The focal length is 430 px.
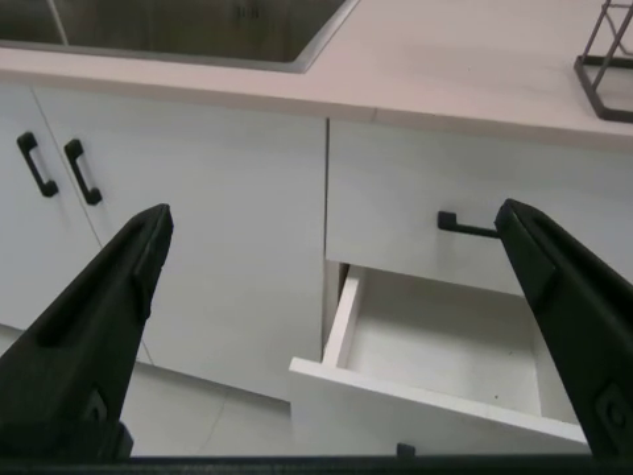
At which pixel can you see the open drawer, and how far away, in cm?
(447,363), 65.3 cm

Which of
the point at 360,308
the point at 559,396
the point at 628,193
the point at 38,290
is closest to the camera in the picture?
the point at 628,193

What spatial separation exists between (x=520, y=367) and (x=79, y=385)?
2.278ft

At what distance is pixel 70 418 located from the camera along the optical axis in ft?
0.227

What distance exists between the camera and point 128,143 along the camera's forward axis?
1.738 feet

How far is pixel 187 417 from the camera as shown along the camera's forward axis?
89.8 centimetres

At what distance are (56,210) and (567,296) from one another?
715 mm

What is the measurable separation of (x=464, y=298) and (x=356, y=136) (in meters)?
0.417

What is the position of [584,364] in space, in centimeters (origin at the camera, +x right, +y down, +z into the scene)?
(5.7, 2.7, 9.2)

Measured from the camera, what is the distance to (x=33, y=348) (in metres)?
0.076

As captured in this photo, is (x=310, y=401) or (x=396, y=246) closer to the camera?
(x=310, y=401)

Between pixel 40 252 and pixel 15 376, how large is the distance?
0.783 m

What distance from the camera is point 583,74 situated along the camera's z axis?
1.491ft

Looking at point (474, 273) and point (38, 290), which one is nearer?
point (474, 273)

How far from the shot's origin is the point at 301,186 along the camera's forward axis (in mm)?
509

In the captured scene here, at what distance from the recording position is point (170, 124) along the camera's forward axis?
497mm

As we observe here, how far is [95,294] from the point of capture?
0.092 m

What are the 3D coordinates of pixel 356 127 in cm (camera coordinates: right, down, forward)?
(4.1, -11.3, 44.4)
